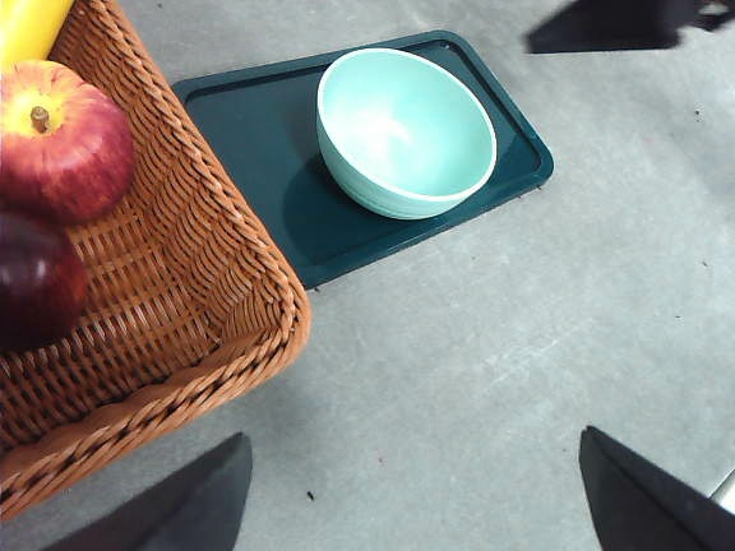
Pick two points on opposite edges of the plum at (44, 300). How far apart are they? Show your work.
Actual size ≈ 5.4 cm
Edge pixels: (44, 225), (44, 345)
Size in the image = 345 − 225 = 120 px
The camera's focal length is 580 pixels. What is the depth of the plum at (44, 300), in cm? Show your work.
Distance = focal length × actual size ÷ size in the image = 580 × 5.4 ÷ 120 = 26.1 cm
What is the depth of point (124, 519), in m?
0.087
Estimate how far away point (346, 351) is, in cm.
35.0
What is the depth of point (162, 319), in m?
0.309
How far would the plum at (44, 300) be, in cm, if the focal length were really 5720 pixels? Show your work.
Distance = focal length × actual size ÷ size in the image = 5720 × 5.4 ÷ 120 = 257.4 cm
